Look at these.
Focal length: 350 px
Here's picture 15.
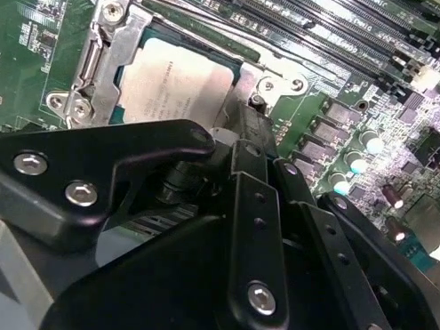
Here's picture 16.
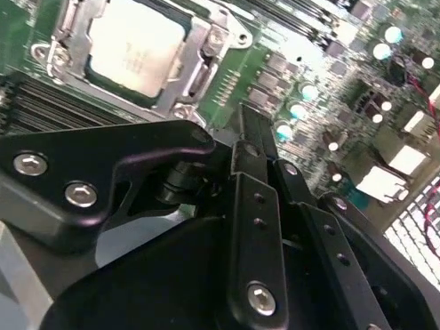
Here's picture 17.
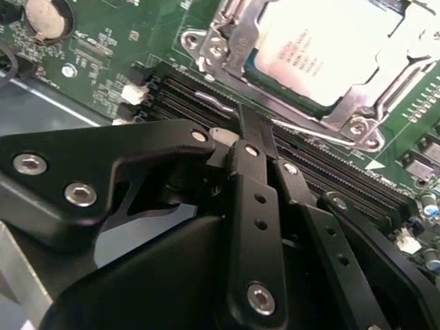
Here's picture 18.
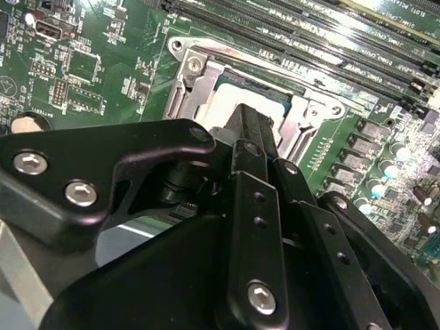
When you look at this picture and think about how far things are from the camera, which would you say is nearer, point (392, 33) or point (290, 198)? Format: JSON {"estimate": "point (290, 198)"}
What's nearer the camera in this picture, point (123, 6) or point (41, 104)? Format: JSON {"estimate": "point (123, 6)"}
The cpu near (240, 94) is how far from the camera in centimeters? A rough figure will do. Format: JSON {"estimate_cm": 19}
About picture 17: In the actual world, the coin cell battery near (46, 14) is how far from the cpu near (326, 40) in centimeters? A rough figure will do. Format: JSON {"estimate_cm": 13}
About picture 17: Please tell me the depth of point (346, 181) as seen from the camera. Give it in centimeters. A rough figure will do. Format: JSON {"estimate_cm": 18}
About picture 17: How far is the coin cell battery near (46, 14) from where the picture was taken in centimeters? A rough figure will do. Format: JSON {"estimate_cm": 16}
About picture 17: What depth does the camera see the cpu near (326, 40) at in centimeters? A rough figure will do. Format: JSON {"estimate_cm": 13}
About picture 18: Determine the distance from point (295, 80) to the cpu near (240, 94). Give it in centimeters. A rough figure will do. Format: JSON {"estimate_cm": 3}
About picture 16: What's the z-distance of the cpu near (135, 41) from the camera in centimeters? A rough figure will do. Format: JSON {"estimate_cm": 18}
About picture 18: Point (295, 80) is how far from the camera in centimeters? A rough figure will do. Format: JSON {"estimate_cm": 19}
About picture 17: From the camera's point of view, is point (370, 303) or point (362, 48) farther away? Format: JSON {"estimate": "point (362, 48)"}
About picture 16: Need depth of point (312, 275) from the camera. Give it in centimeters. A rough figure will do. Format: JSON {"estimate_cm": 9}
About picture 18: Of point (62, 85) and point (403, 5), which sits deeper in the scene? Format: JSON {"estimate": "point (62, 85)"}
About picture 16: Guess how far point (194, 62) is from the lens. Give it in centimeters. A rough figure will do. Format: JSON {"estimate_cm": 18}
